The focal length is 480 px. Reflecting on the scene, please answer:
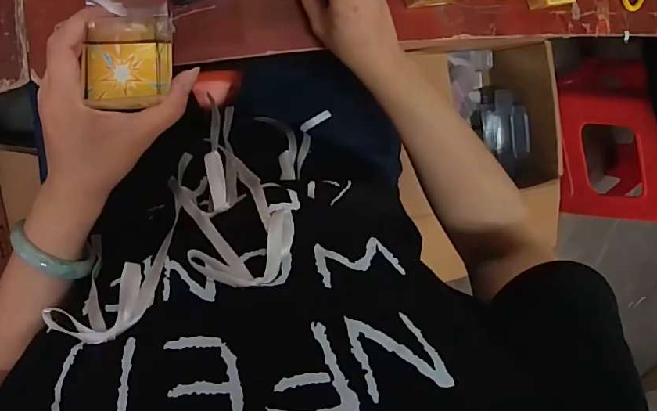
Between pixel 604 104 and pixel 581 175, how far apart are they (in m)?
0.187

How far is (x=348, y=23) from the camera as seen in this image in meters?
0.359

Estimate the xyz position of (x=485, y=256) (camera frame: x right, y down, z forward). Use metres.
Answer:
(0.137, 0.046, 0.399)

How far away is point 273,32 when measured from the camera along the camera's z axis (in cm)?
40.6

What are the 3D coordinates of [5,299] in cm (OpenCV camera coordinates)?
(-23.5, 7.9, 29.6)

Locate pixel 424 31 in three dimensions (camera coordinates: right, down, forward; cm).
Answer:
(10.0, -16.6, 44.6)

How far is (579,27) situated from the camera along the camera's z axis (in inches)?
19.45

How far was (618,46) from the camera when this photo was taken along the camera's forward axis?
1.113 metres

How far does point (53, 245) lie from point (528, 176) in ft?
3.235

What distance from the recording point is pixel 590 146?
4.593ft

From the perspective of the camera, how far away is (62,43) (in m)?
0.237

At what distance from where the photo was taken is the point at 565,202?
1.137 metres

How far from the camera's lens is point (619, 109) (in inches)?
40.69

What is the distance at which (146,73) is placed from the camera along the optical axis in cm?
29.3
